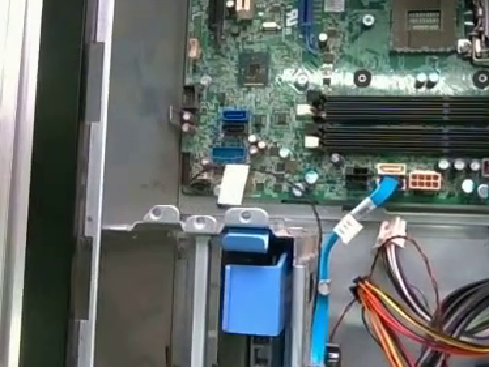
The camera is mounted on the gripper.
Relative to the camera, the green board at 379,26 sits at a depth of 337 millimeters.
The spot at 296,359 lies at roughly 203 millimeters from the camera.
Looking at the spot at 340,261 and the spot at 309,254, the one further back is the spot at 340,261.
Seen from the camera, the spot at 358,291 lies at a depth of 303 millimeters.
